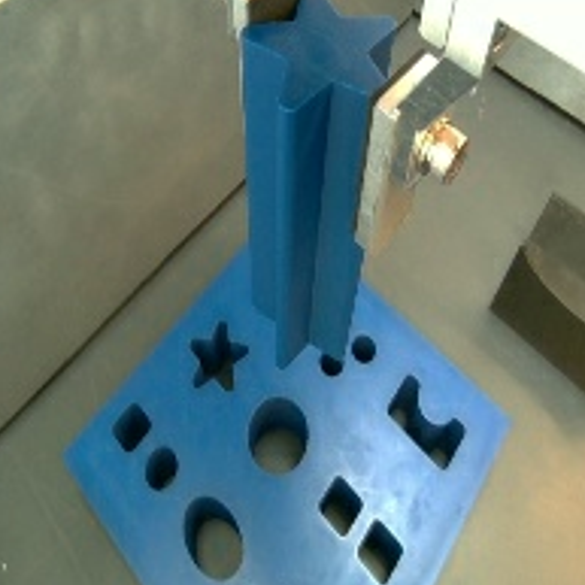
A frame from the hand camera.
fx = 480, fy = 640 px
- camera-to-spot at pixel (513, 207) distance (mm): 483
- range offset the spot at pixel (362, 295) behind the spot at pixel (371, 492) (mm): 61
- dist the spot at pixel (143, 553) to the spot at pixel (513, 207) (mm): 413
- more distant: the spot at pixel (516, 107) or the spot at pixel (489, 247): spot at pixel (516, 107)
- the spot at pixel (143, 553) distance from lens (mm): 305
